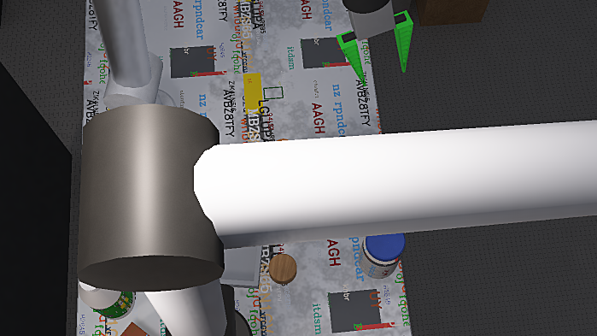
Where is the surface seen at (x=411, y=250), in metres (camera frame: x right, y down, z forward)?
(0.319, 0.232, 1.893)

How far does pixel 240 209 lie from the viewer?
43.7 centimetres

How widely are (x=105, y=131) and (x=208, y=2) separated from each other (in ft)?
3.032

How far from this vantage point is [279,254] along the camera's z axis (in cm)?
109.5

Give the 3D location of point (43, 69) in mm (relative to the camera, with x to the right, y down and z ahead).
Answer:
(-784, -302, 2122)

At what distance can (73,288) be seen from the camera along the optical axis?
1.853 meters

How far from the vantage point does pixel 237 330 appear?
3.400 feet

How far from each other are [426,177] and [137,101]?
0.698m

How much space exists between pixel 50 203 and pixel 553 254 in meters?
1.384

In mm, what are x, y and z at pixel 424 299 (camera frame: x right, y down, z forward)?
(348, 362, 1837)

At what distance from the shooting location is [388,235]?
1009mm

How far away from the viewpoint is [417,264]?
6.155 feet

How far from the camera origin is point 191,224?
0.422 meters

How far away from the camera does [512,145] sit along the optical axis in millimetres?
467

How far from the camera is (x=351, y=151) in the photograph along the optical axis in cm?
45.7
